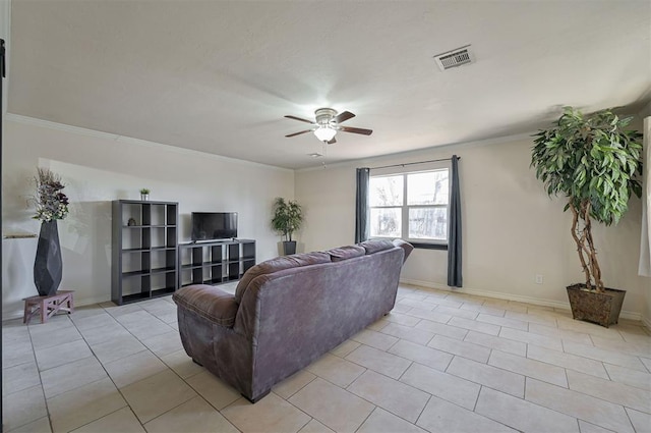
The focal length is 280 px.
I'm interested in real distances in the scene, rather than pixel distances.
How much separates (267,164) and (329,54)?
173 inches

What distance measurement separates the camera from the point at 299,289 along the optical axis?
2.05 metres

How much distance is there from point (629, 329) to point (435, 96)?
3376 mm

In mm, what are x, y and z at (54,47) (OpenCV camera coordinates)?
(-1971, -1228, 2039)

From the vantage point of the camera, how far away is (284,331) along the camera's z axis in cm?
203

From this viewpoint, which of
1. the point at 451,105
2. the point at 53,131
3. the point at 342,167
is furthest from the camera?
the point at 342,167

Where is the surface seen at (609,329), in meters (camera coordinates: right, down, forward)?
(3.19, 1.27, 3.15)

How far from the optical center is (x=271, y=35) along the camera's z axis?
1913 millimetres

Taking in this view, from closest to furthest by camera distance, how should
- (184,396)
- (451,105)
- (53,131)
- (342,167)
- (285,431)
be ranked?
(285,431)
(184,396)
(451,105)
(53,131)
(342,167)

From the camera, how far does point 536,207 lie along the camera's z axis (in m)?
4.00

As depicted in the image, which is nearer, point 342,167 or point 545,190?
point 545,190

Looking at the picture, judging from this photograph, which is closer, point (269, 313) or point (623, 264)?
point (269, 313)

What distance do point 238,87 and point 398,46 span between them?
1.48m

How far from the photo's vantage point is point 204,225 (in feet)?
16.4

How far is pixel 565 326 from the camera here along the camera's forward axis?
3.23 m

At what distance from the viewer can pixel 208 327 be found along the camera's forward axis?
2105 millimetres

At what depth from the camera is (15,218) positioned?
11.2ft

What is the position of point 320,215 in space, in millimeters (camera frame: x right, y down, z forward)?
(-106, -24, 6523)

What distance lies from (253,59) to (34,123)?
337 cm

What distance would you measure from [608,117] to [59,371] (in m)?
5.77

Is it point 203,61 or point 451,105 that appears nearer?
point 203,61

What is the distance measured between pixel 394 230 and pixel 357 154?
1.65m

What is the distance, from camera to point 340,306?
2551 millimetres
